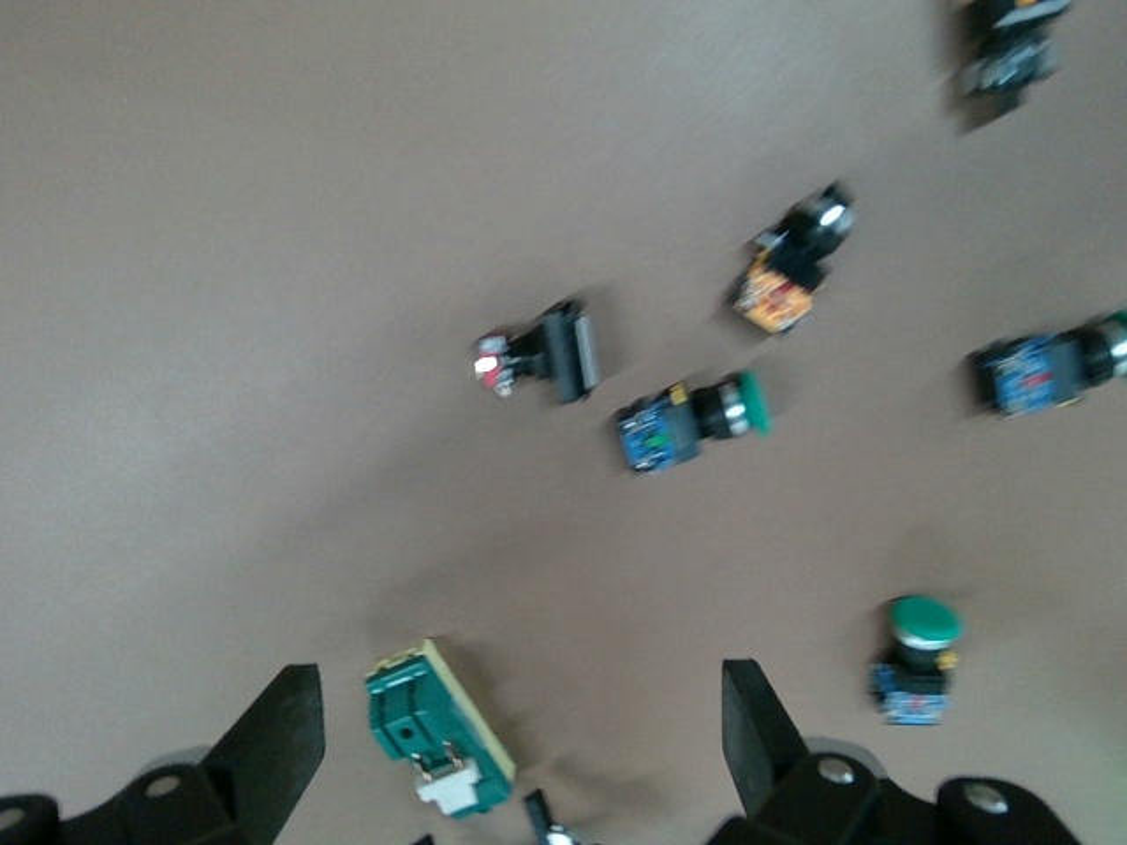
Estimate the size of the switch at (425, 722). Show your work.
Physical size ≈ 12.3 cm
Edges: (384, 660), (486, 812)
Size in the image = √((486 - 384)² + (812 - 660)²) = 183 px
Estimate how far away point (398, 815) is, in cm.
49.1
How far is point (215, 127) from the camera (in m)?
0.350
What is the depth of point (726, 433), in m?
0.366
